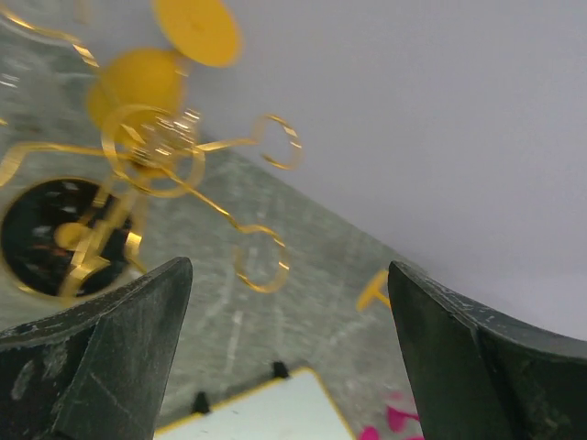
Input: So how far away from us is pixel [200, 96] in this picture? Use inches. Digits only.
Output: 21.8
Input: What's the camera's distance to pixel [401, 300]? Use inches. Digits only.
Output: 5.2
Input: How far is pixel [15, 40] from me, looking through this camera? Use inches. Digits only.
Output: 18.2
